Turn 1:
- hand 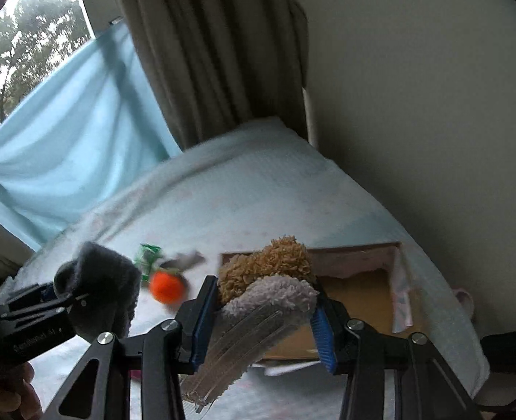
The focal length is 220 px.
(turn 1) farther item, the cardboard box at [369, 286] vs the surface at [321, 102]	surface at [321, 102]
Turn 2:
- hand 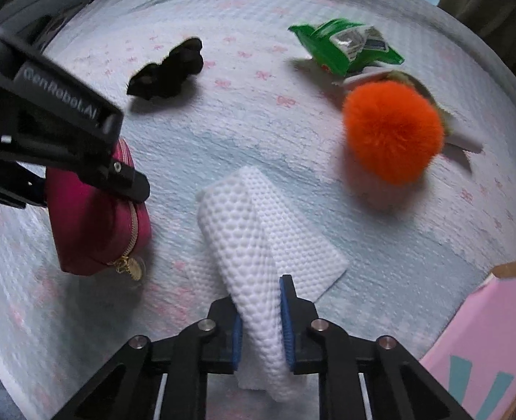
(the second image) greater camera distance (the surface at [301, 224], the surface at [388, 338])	surface at [301, 224]
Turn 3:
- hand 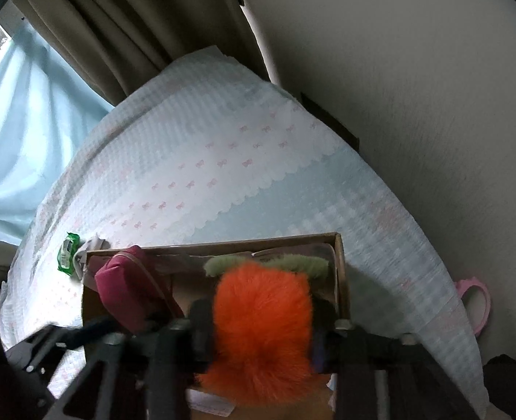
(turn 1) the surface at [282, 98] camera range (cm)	81.4
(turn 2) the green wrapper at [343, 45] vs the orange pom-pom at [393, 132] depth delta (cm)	3.4
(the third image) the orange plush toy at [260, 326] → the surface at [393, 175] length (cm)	44.5
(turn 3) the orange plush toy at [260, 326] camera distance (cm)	7.8
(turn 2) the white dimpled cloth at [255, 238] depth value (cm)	9.8
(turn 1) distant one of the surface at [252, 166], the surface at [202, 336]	surface at [252, 166]
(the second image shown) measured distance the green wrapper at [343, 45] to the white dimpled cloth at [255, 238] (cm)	17.1
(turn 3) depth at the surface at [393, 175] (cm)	40.2
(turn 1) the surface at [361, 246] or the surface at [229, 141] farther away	surface at [229, 141]
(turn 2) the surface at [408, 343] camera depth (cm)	10.9
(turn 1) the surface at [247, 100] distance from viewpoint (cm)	78.0
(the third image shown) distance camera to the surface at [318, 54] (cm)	38.8
